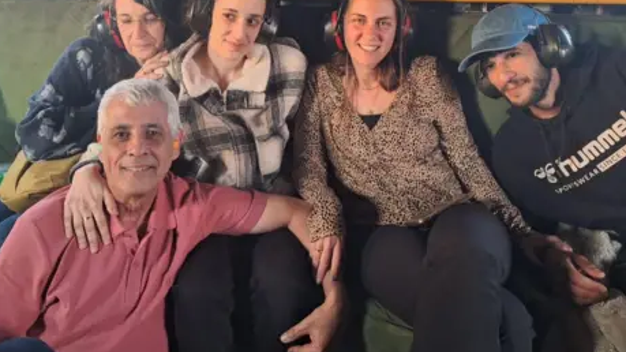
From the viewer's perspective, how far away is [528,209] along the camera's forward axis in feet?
6.62

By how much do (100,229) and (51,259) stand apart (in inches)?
5.0

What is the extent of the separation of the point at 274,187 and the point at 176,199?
1.32 feet

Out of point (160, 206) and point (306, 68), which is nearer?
point (160, 206)

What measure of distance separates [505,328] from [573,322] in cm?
27

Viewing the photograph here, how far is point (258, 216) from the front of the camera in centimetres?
179

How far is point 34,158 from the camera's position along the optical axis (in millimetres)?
2017

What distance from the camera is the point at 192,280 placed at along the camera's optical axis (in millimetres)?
1670

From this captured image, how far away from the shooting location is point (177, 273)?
1.68m

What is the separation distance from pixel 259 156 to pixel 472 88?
2.31ft

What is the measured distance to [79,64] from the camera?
2.15 metres

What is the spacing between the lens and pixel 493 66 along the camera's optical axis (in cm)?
187

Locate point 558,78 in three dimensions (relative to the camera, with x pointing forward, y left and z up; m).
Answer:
(1.89, -0.69, 0.27)

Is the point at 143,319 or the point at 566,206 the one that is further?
the point at 566,206

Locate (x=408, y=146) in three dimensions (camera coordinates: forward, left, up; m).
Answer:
(1.93, -0.27, 0.08)

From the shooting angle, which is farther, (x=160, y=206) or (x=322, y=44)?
(x=322, y=44)

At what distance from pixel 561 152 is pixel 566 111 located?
117mm

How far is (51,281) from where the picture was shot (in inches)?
60.8

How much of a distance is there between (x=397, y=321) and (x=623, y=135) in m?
0.80

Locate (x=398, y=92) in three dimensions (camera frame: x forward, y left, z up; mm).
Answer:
(1930, -247, 242)

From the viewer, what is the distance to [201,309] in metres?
1.65
